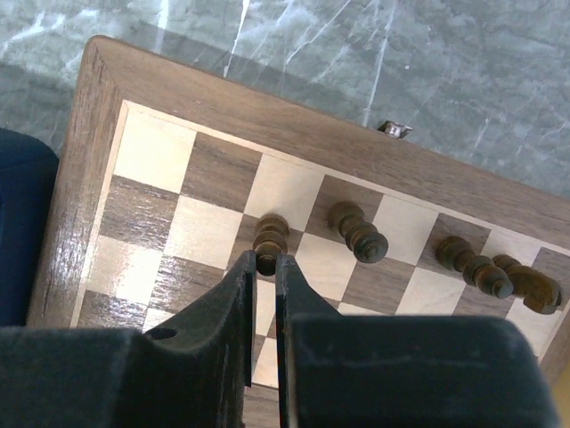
1. The surface at (14, 184) is how far from the camera (cm)?
15.4
2. So is the surface at (51, 127) further from the camera than 40 cm, would you say? Return a boolean.
false
3. From where this photo was taken, how far away is the surface at (187, 157) (cm)?
17.5
4. Tell me if the surface at (210, 325) is beyond 10 cm from the camera. Return a boolean.
false
5. What's the distance to the surface at (403, 228) from the camera position (cm)?
19.2
6. Who's closer to the camera, the surface at (125, 60) or the surface at (204, 301)?
surface at (204, 301)
